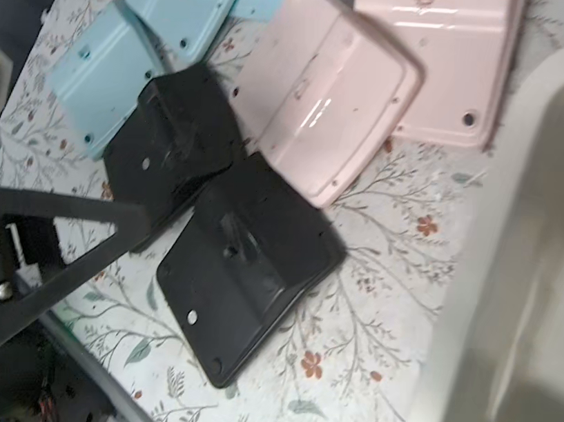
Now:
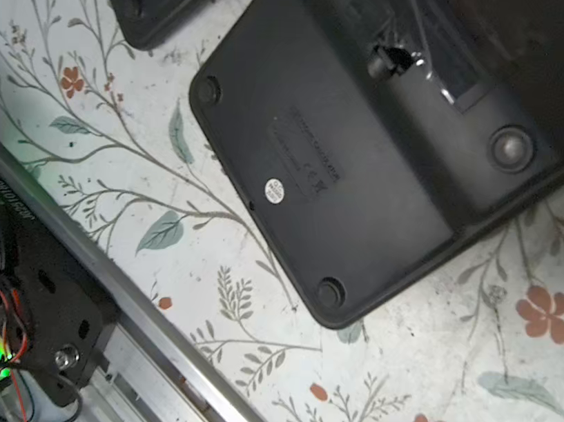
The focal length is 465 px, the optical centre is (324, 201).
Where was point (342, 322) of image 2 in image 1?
[222, 383]
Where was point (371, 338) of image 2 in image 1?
[240, 394]
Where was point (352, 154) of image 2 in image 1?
[221, 295]
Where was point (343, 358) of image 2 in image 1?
[228, 409]
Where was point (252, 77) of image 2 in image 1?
[183, 263]
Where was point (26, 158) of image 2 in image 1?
[66, 318]
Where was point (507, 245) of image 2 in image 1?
[295, 332]
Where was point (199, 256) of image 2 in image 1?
[158, 362]
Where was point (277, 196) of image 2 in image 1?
[193, 320]
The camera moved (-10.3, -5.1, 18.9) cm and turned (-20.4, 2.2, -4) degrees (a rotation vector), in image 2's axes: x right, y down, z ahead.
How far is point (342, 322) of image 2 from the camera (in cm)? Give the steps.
In image 1: (222, 383)
Lens distortion: small, but non-square pixels can throw off triangulation
Estimated depth ≈ 17.9 cm
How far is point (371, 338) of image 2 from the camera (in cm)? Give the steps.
In image 1: (240, 394)
Lens distortion: small, but non-square pixels can throw off triangulation
Estimated depth ≈ 18.9 cm
